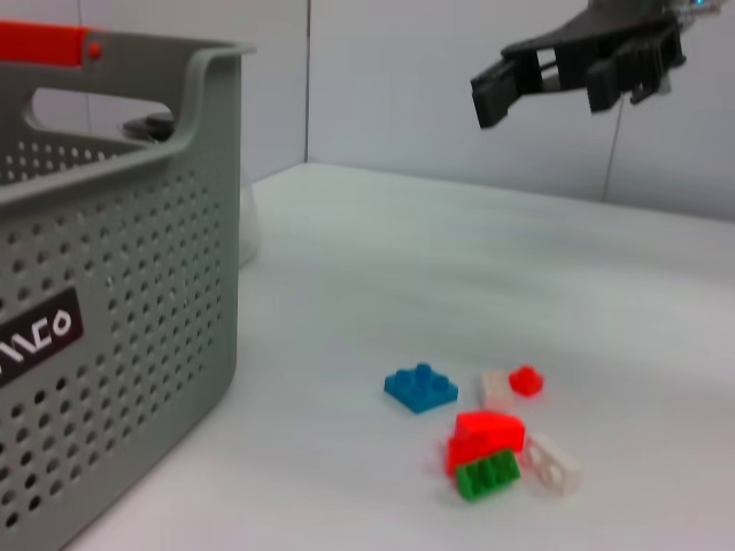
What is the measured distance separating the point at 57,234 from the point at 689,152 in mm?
748

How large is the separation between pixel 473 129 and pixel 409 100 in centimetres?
8.8

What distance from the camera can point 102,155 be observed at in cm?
43.3

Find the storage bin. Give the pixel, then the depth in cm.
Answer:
(103,287), 27.5 cm

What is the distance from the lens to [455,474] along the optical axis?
13.41 inches

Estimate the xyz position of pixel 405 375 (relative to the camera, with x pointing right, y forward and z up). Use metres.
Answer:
(0.027, 0.413, -0.057)

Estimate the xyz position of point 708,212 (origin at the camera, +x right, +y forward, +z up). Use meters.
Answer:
(0.404, 0.821, 0.079)

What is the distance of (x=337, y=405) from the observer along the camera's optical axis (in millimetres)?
404

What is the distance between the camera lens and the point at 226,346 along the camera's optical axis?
0.385m

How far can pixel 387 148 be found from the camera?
912 mm

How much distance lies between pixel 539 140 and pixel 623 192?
11.7 cm

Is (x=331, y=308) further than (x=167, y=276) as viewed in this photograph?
Yes

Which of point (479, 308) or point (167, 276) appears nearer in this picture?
point (167, 276)

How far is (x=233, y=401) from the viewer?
1.324 ft

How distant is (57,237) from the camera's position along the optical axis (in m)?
0.248

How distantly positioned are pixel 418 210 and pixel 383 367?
351 millimetres

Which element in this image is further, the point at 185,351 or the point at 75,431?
the point at 185,351

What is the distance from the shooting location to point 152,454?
331 mm
